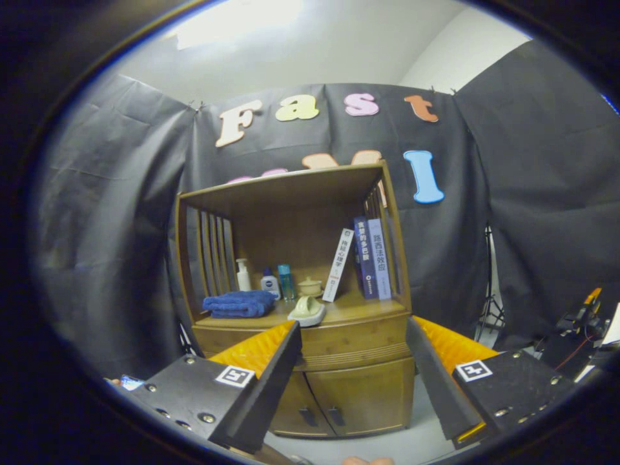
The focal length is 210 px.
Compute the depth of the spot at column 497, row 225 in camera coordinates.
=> 31.3 inches.
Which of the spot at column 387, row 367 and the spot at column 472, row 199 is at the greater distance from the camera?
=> The spot at column 472, row 199.
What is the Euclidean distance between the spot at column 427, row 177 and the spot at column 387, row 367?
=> 36.3 inches.
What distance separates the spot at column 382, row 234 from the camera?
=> 21.8 inches.
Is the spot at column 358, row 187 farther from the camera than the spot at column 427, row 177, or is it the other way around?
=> The spot at column 427, row 177.
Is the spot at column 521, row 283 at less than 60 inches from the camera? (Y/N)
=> Y.
